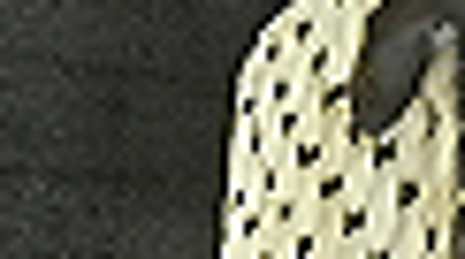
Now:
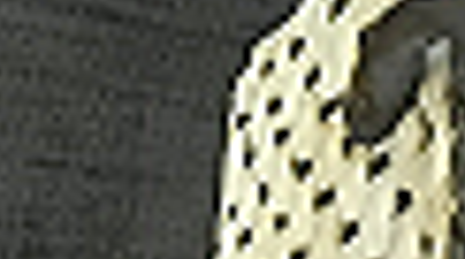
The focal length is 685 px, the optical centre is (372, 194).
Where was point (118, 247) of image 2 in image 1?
out of view
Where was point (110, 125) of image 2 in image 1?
[81, 113]
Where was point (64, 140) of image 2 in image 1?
[20, 137]
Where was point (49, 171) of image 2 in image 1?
[3, 179]
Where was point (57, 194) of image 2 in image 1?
[16, 208]
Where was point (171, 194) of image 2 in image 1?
[167, 198]
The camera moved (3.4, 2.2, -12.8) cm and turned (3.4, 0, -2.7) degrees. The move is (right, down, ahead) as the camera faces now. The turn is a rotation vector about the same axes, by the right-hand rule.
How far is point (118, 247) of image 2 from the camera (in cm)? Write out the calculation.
Match in image 1: out of view, so can't triangulate
Depth by eye ≈ 53.2 cm
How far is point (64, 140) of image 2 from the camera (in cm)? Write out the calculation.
Match in image 1: (20, 137)
Lens distortion: small
With the camera's turn undone = (20, 137) rotated by (-3.4, 0, 2.7) degrees = (23, 161)
Parallax in x = 23 − 64 = -41 px
Pixels from centre = 23 − 372 = -349 px
Depth = (focal length × move right − pixels from centre × move ahead) / parallax = (685 × 3.4 − (-349) × (-12.8)) / (-41) = (2329 − 4467.2) / (-41) = -2138.2 / (-41) = 52.2 cm
